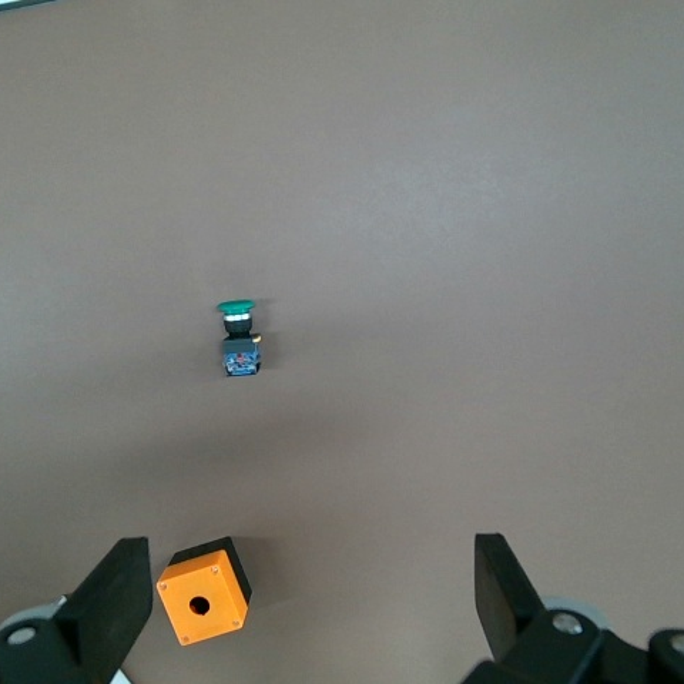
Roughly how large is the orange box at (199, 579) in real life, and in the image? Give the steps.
Physical span ≈ 9.7 cm
Opposite edges: (187, 550), (221, 633)
Span in pixels = √((221 - 187)² + (633 - 550)²) = 90 px
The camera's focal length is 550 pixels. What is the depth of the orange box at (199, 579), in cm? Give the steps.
Depth = focal length · physical span / span in pixels = 550 · 9.7 / 90 = 59.3 cm
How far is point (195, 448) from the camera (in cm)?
62.6
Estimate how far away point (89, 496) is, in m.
0.634
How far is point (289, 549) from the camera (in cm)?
64.5
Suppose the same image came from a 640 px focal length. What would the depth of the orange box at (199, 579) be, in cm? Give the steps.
Depth = focal length · physical span / span in pixels = 640 · 9.7 / 90 = 69.0 cm
